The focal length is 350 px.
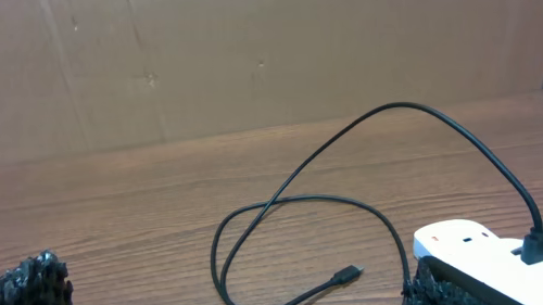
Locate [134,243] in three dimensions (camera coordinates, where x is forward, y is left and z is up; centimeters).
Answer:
(39.3, 15.7, -10.4)

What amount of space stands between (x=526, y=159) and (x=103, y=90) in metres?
0.631

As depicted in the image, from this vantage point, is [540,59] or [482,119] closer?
[482,119]

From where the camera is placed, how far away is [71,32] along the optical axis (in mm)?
549

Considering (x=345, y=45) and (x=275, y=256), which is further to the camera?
(x=345, y=45)

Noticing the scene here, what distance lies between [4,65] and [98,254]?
0.416 metres

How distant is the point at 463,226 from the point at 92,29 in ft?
1.899

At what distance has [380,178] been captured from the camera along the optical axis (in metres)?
0.451

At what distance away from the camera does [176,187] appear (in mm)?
491

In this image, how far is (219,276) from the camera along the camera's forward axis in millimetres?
337

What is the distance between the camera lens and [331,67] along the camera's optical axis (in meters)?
0.600

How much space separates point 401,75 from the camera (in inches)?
24.13

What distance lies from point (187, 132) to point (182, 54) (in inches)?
5.56

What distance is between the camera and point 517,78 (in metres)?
0.628

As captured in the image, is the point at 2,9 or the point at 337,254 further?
the point at 2,9

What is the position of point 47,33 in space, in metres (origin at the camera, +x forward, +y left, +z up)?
(0.548, 0.371, 0.198)

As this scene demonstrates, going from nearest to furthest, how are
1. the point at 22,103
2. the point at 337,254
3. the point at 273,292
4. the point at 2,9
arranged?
the point at 273,292 → the point at 337,254 → the point at 2,9 → the point at 22,103

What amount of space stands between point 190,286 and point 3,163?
0.552 metres

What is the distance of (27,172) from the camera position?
1.965 feet

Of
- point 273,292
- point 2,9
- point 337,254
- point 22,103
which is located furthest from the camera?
point 22,103

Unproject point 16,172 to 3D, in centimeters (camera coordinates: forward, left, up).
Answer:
(60.4, 46.3, -3.6)

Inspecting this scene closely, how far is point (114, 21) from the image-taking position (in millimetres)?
547

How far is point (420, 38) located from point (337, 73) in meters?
0.143
